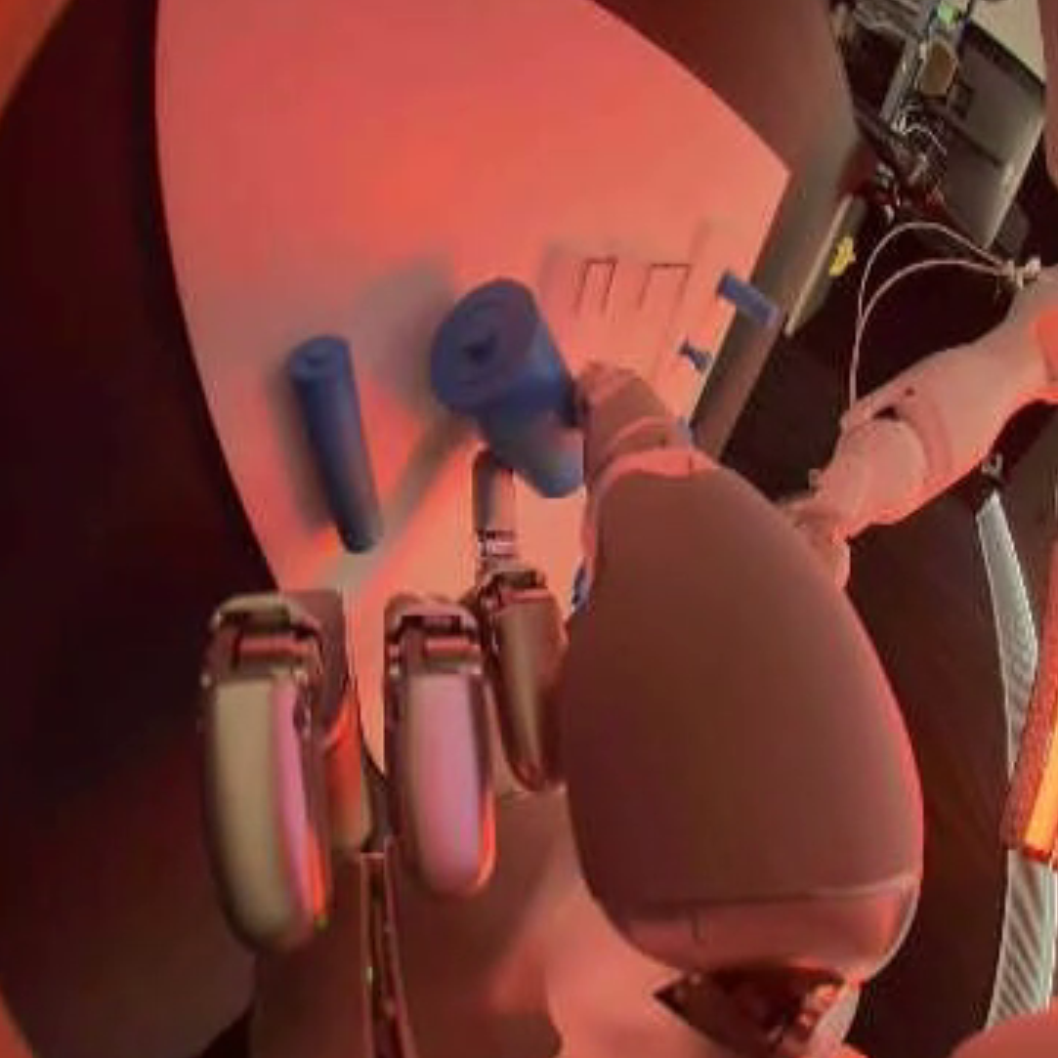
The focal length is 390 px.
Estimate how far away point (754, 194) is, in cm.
22.2
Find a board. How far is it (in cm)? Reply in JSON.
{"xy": [391, 180], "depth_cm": 6.7}
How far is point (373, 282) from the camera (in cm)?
7.9
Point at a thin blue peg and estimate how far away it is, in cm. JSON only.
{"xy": [338, 435], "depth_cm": 7.7}
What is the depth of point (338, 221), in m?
0.063
